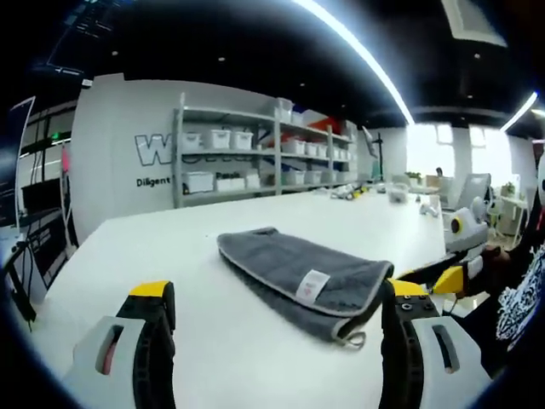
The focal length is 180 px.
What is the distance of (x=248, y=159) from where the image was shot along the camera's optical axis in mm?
3136

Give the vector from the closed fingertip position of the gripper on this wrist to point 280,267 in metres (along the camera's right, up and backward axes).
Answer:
(0.011, -0.057, -0.165)

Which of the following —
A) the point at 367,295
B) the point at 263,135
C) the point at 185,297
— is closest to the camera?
the point at 367,295

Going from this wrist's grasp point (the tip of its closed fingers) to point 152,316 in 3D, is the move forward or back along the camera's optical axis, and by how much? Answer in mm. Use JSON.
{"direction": "back", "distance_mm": 66}

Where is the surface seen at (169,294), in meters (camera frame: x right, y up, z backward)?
(-0.067, -0.057, -0.089)

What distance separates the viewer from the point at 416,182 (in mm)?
2702

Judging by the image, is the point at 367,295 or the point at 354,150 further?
the point at 354,150

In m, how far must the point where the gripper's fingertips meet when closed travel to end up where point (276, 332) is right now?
0.117

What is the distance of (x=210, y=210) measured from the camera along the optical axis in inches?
36.64

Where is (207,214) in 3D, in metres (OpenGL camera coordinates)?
(-0.328, -0.051, -0.825)

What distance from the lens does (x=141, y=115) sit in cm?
184.5

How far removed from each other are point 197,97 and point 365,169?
512.4cm

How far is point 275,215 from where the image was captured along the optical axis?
0.794 metres

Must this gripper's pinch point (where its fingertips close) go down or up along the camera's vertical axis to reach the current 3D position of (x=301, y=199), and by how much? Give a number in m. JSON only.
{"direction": "up", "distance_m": 0.077}

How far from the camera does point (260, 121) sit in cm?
269.5

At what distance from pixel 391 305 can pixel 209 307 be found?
23.7 centimetres

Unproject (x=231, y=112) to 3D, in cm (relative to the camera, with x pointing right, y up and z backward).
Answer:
(-60.8, 125.6, -220.1)

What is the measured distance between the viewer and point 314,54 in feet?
6.468

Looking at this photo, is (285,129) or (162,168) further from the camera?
(285,129)

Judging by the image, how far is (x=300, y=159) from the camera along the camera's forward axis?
3.935 m

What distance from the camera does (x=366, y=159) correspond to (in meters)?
5.203

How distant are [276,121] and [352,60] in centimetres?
173.1

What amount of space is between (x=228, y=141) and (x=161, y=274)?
85.64 inches

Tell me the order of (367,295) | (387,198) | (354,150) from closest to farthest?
(367,295) → (387,198) → (354,150)

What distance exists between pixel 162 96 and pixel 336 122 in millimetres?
4451

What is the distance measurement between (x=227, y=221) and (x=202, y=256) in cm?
30.4

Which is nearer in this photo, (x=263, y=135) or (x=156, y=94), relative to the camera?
(x=156, y=94)
